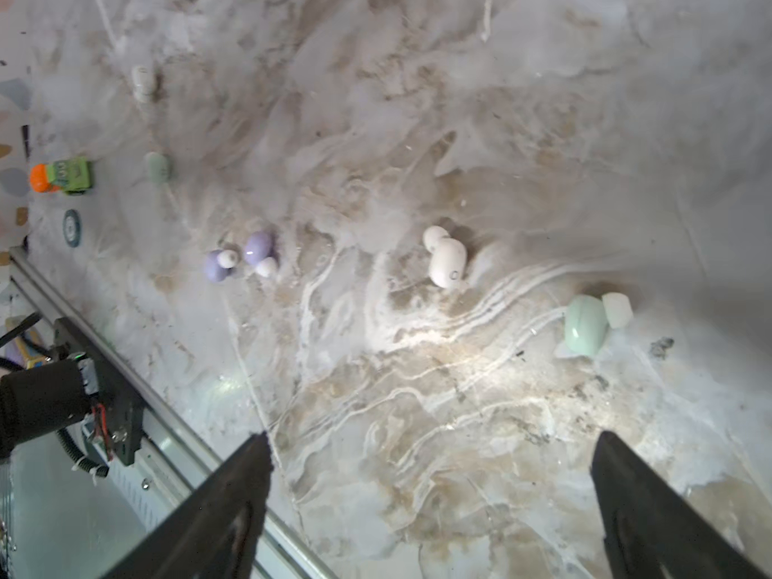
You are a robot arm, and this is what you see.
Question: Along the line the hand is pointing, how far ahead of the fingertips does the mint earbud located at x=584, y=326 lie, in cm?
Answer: 4.8 cm

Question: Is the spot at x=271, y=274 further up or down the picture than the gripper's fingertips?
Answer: up

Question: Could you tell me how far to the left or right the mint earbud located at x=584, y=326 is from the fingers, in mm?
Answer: 57 mm right

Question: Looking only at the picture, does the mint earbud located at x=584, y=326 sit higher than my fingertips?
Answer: yes

